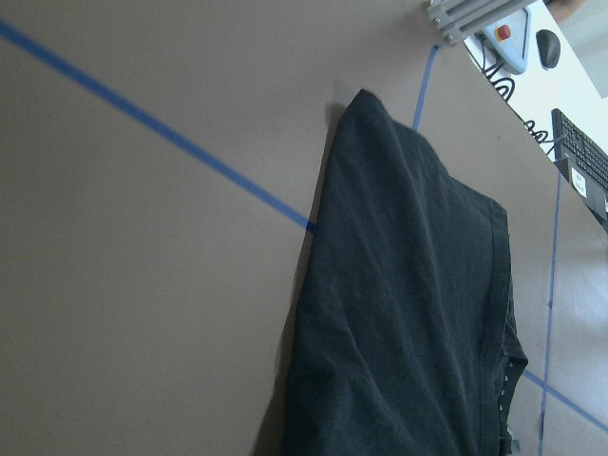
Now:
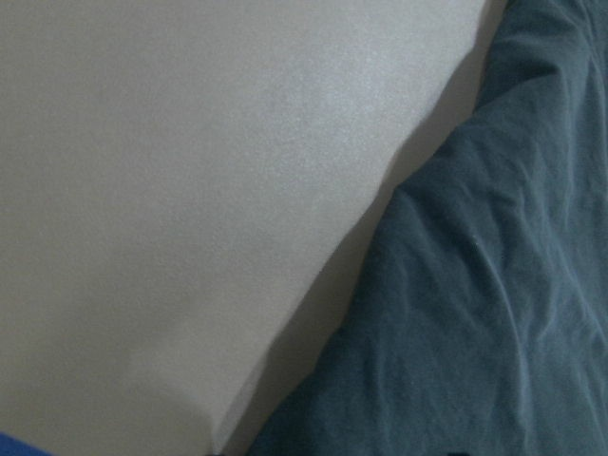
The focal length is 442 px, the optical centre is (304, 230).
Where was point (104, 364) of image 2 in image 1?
out of view
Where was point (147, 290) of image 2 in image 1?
out of view
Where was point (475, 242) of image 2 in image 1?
out of view
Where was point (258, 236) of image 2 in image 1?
out of view
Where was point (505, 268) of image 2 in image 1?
out of view
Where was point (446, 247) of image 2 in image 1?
out of view
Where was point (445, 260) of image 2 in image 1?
out of view
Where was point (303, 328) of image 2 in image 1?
out of view
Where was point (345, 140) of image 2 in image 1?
out of view
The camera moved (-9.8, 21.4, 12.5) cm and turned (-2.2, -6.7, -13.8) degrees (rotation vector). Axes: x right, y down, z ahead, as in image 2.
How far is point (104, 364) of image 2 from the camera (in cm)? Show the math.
Same point in image 1: out of view, so can't triangulate
Estimated depth ≈ 13.2 cm
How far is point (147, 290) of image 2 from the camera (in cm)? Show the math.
Same point in image 1: out of view, so can't triangulate
Estimated depth ≈ 13.9 cm
